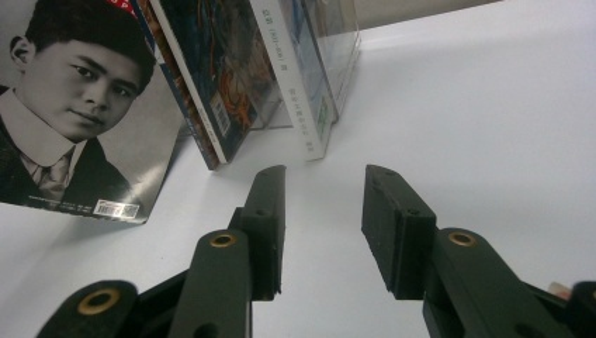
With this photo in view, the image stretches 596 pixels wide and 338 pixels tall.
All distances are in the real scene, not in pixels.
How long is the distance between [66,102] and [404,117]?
0.29 m

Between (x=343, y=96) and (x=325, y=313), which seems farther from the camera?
(x=343, y=96)

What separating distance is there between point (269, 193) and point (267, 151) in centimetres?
21.2

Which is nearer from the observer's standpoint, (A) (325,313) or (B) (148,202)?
(A) (325,313)

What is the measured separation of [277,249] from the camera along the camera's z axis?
3.01 inches

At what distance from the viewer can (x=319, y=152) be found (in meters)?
0.26

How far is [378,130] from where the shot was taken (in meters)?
0.26

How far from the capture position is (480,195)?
191mm

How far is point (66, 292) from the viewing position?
0.26m

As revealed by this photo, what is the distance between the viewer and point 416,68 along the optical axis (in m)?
0.30

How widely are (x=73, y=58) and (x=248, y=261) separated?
28.7 centimetres

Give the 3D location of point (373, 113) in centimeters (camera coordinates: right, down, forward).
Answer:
(6.9, -5.2, 28.1)

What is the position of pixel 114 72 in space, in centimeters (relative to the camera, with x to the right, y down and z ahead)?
(-16.7, -8.8, 27.6)

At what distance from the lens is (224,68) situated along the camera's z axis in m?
0.27

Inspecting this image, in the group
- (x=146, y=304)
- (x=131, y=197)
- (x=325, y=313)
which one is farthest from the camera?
(x=131, y=197)

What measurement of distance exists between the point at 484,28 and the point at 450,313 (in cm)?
34.4

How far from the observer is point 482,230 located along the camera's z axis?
0.577 feet
